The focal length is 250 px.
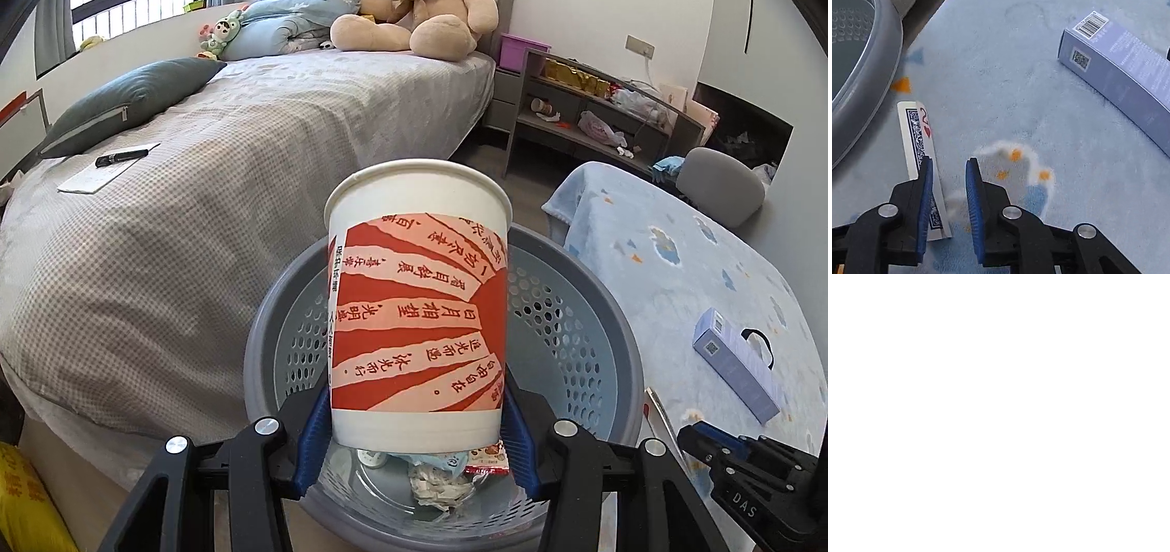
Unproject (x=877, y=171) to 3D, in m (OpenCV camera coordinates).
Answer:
(-0.073, 0.023, 0.136)

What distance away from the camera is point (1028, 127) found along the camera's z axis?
0.503 feet

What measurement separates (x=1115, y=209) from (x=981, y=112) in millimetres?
105

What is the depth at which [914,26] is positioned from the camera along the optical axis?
79.1 centimetres

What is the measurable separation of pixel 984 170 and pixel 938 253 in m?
0.053

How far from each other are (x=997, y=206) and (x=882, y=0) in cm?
17.8

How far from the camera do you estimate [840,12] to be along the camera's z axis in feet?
0.724

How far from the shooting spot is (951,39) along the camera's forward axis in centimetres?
18.3

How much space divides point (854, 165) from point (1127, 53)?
0.627 ft

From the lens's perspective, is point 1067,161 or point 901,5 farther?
point 901,5

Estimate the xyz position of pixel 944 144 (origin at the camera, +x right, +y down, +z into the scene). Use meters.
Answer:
(-0.034, 0.005, 0.146)

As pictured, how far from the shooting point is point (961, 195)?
0.133 meters

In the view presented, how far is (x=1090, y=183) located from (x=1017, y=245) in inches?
3.28

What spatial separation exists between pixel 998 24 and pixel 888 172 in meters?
0.145

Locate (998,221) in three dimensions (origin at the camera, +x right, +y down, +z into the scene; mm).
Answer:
(0, 29, 80)

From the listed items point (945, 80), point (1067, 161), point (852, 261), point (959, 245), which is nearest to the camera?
point (852, 261)

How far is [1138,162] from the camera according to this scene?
0.476 feet

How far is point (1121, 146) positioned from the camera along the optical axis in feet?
0.492

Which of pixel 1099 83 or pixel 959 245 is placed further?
pixel 1099 83

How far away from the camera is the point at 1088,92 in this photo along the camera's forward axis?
166 mm

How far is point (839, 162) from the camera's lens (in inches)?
5.31

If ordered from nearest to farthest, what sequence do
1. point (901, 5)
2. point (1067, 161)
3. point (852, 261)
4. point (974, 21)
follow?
point (852, 261)
point (1067, 161)
point (974, 21)
point (901, 5)

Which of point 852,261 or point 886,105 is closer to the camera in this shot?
point 852,261
